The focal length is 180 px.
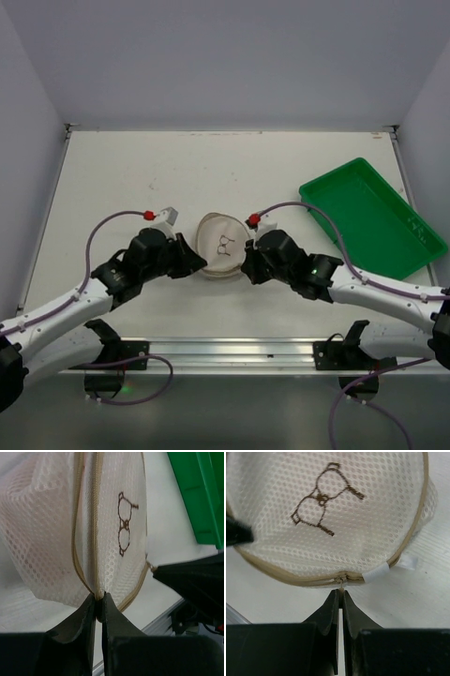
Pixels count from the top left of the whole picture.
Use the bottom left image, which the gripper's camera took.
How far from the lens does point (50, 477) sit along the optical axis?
0.420 ft

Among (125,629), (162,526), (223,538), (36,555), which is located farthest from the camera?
(223,538)

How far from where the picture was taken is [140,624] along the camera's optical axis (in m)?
0.36

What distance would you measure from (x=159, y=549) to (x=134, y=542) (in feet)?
0.71

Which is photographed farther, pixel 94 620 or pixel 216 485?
pixel 216 485

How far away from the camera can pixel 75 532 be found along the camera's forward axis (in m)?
0.13

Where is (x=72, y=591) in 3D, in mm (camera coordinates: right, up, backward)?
(-32, -23, -152)

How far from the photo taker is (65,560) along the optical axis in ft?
0.47

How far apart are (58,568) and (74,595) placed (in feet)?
0.08

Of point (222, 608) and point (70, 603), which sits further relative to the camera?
point (222, 608)

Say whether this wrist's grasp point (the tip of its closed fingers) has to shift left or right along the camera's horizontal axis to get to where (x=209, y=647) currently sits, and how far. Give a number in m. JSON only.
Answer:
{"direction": "right", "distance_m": 0.025}

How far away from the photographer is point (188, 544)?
47.7 cm

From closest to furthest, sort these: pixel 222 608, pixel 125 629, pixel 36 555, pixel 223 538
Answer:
pixel 125 629 → pixel 36 555 → pixel 222 608 → pixel 223 538

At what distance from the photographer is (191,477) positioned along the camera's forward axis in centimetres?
39.2

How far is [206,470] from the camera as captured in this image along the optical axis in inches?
20.79

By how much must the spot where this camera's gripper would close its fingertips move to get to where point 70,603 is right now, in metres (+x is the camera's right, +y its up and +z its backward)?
(-0.028, -0.008, -0.009)

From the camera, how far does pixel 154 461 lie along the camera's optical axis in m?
0.36

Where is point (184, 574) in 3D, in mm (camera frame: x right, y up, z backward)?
(77, -12, -193)

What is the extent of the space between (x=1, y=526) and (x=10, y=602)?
0.09 m

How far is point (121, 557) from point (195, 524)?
0.39 m

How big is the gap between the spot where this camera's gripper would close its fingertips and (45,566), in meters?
0.05

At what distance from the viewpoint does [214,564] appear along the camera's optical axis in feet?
0.59

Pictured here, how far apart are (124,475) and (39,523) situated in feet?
0.27

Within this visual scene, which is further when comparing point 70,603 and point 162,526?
point 162,526

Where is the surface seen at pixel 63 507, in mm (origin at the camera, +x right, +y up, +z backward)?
(-35, 41, -131)

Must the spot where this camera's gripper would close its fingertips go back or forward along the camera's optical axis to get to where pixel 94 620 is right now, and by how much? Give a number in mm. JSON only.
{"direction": "back", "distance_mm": 58}

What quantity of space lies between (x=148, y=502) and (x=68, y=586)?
0.871 feet
